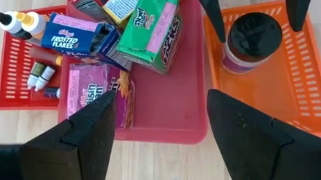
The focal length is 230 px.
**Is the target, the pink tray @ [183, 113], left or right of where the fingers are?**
It's right for the pink tray @ [183, 113].

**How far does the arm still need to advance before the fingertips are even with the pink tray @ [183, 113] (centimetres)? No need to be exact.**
17 centimetres more.

